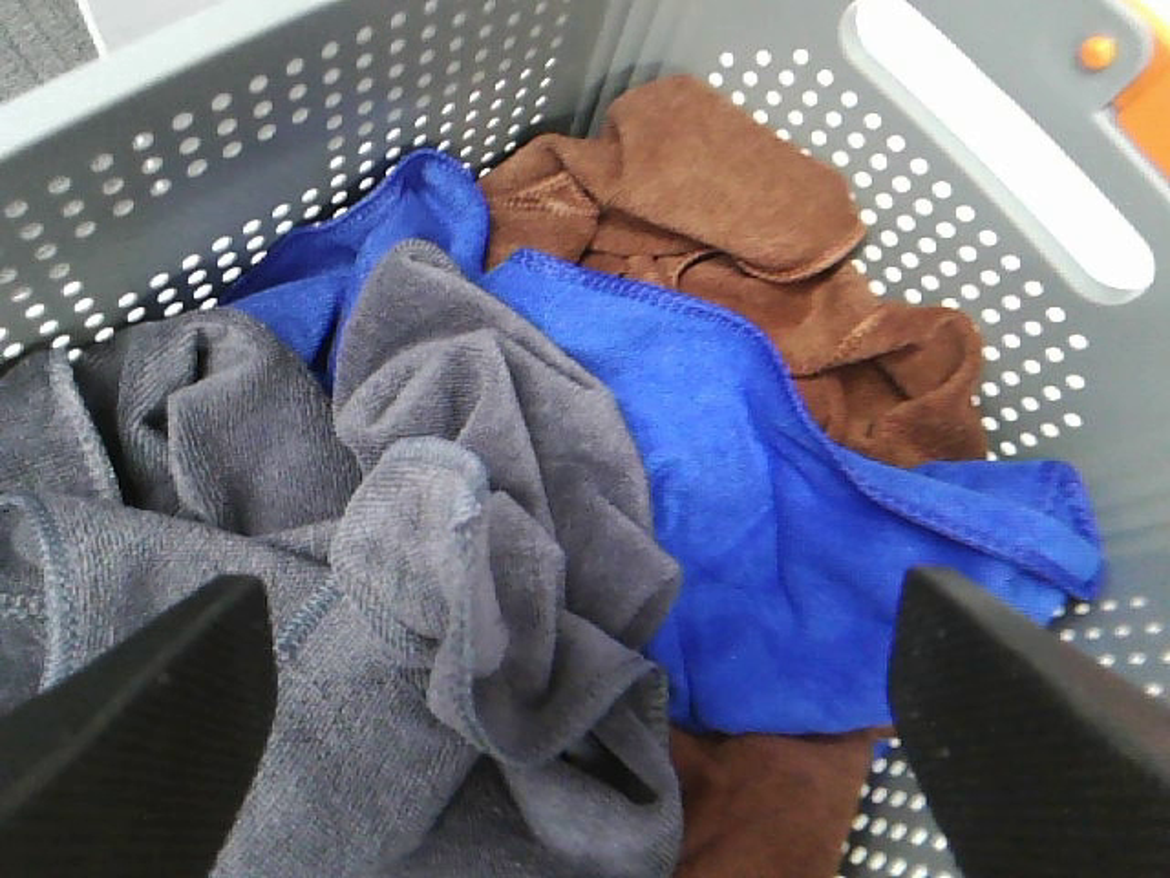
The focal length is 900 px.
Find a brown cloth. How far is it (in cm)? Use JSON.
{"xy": [688, 200], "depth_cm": 30.8}
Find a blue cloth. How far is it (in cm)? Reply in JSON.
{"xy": [794, 535], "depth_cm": 30.0}
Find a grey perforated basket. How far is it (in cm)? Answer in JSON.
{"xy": [156, 165], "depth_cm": 21.9}
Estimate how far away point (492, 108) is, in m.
0.304
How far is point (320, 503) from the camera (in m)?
0.256
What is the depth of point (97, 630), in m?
0.203
